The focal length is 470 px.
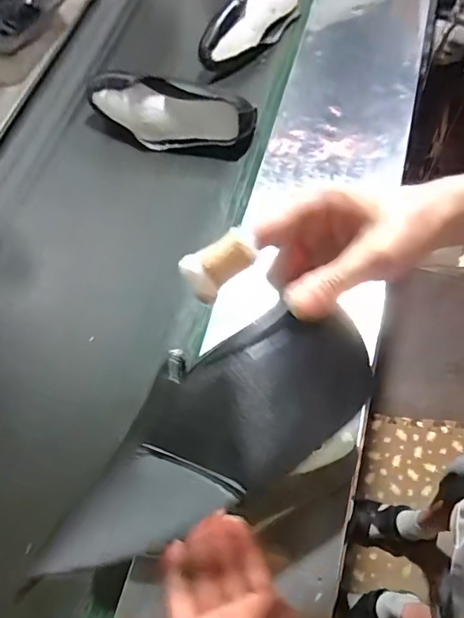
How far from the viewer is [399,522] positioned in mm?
1170

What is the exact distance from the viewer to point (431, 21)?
1.090m

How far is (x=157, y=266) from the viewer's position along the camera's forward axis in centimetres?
112.2

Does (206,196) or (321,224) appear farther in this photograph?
(206,196)

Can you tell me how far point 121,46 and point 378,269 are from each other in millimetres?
1110

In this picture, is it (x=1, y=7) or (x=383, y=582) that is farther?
(x=383, y=582)

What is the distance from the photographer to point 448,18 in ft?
3.612

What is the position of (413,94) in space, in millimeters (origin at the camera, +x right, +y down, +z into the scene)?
(324, -370, 871)

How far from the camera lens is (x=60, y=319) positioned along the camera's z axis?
1.027 metres

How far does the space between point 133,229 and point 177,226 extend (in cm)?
10.4

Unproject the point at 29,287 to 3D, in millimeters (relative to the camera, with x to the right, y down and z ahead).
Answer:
(-406, -33, 991)

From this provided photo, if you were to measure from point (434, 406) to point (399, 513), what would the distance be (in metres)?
0.377

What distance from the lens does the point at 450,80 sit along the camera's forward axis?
1.415 m

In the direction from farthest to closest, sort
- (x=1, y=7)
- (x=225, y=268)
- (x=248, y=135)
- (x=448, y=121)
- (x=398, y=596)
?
(x=448, y=121) → (x=398, y=596) → (x=1, y=7) → (x=248, y=135) → (x=225, y=268)

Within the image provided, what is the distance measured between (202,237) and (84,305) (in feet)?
0.986

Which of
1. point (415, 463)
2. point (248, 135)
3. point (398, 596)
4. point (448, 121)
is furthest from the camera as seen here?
point (448, 121)

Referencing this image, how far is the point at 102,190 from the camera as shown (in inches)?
42.25

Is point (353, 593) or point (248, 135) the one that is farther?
point (353, 593)

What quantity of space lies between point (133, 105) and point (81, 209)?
273 millimetres

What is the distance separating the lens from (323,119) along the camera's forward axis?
2.845 ft

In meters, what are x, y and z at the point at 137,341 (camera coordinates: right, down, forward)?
(-0.217, 0.085, 1.113)

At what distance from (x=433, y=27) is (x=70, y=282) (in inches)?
38.27

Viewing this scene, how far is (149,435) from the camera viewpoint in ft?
0.911
